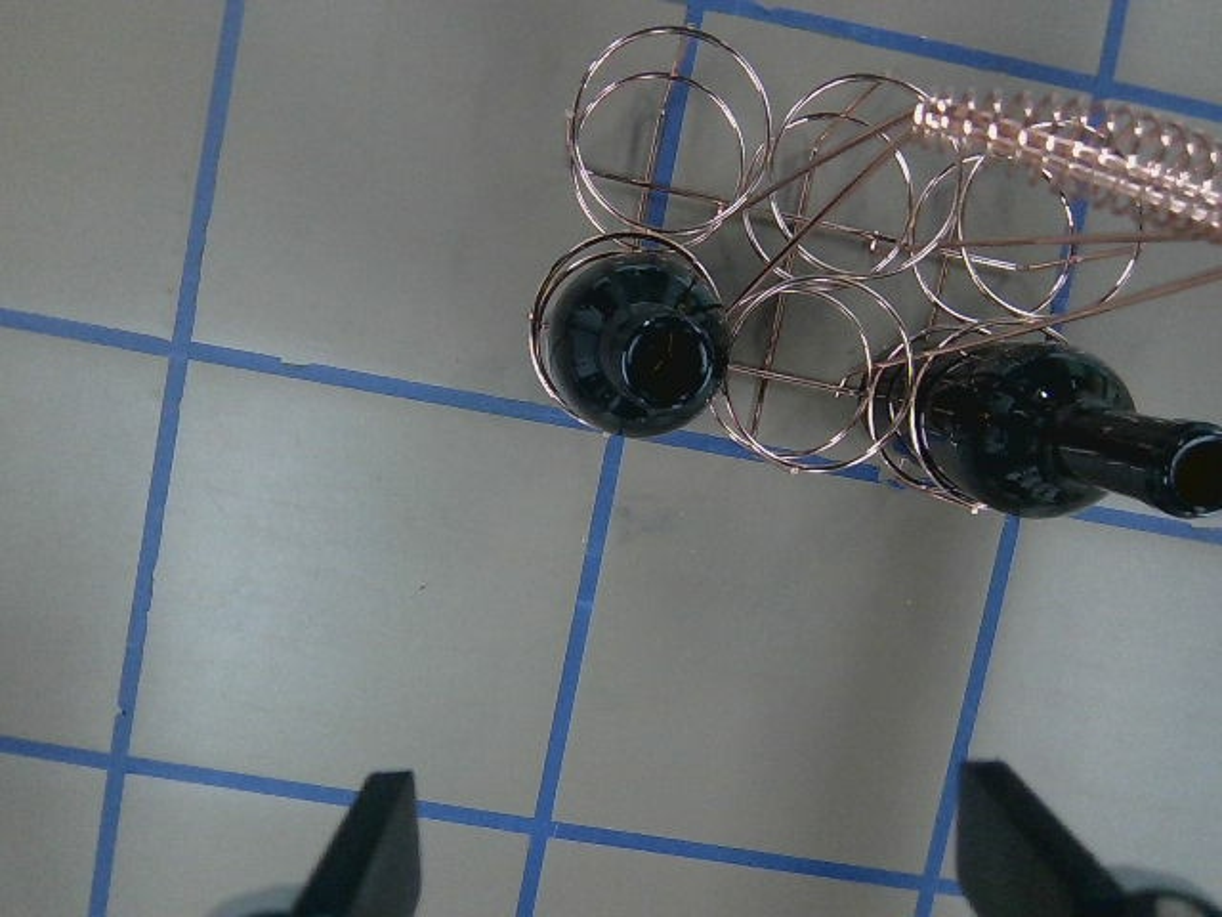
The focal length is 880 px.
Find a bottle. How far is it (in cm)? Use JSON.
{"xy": [638, 339], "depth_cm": 24.1}
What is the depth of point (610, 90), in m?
0.476
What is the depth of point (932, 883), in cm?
53.0
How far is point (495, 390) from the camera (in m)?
0.491
